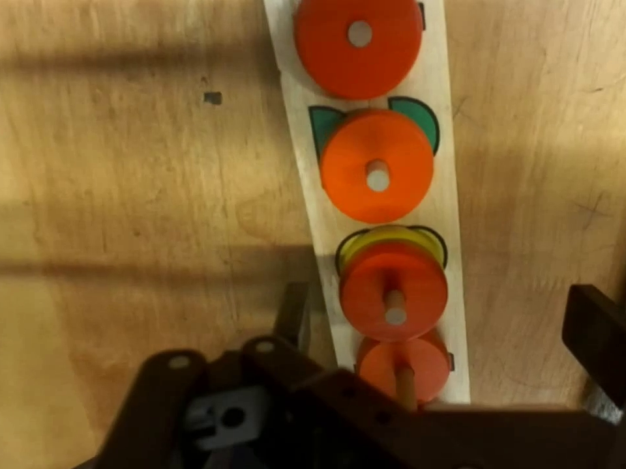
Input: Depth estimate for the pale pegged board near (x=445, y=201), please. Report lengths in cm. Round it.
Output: Roughly 17 cm.
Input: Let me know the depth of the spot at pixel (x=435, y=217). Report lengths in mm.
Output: The depth is 173 mm.
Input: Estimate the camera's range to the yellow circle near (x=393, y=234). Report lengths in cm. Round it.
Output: I'd say 16 cm.
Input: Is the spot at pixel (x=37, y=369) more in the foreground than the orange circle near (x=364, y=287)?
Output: no
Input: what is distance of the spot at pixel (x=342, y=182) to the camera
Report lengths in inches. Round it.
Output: I'd estimate 6 in.
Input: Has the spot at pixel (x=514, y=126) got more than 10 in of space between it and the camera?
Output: no
